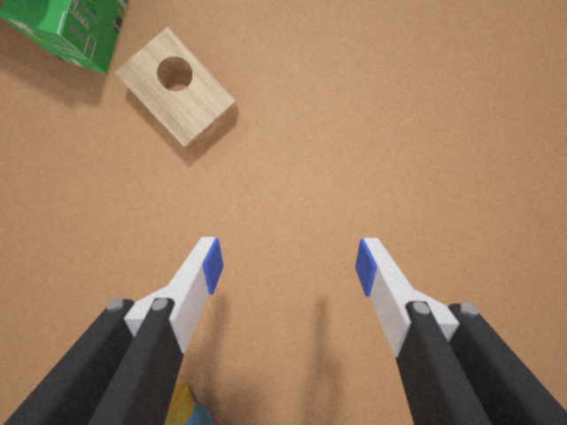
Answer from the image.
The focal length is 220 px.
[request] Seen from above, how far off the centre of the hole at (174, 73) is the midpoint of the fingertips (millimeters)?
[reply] 141mm.
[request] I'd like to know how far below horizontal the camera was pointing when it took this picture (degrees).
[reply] 86°.
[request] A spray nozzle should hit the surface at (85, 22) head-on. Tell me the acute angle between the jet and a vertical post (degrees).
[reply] 90°.
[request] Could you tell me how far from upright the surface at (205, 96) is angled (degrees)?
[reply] 90°.
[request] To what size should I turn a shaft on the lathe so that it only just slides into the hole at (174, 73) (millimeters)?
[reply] 25mm.
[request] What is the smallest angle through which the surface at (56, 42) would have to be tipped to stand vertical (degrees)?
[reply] 0°.
